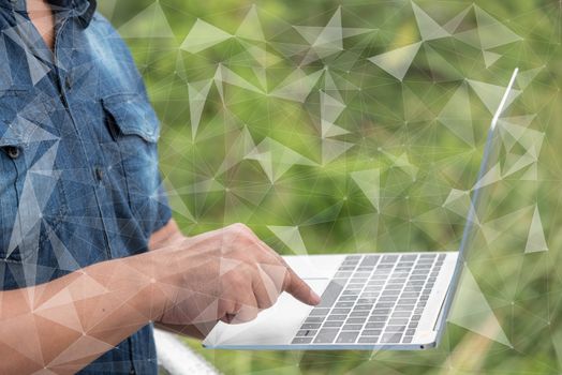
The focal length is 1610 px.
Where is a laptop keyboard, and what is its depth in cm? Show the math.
Pixel: (373, 300)
Edges: (292, 342), (444, 259)
Size in the image = sqrt((444 - 292)**2 + (342 - 259)**2) = 173 px
True size ~ 15.7 cm
Distance from the camera = focal length * true size / size in the image = 1610 * 15.7 / 173 = 146.1 cm
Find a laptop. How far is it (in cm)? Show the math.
Pixel: (364, 296)
Edges: (207, 347), (471, 234)
Size in the image = sqrt((471 - 207)**2 + (347 - 234)**2) = 287 px
True size ~ 26.0 cm
Distance from the camera = focal length * true size / size in the image = 1610 * 26.0 / 287 = 145.9 cm
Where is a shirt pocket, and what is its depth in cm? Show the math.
Pixel: (136, 152)
Edges: (126, 94), (150, 233)
Size in the image = sqrt((150 - 126)**2 + (233 - 94)**2) = 141 px
True size ~ 15.0 cm
Distance from the camera = focal length * true size / size in the image = 1610 * 15.0 / 141 = 171.3 cm
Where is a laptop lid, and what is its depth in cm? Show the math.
Pixel: (474, 207)
Edges: (440, 331), (517, 68)
Size in the image = sqrt((517 - 440)**2 + (331 - 68)**2) = 274 px
True size ~ 25.4 cm
Distance from the camera = focal length * true size / size in the image = 1610 * 25.4 / 274 = 149.2 cm
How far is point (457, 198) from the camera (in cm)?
152.4
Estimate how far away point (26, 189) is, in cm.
147.8
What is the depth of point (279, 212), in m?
1.51
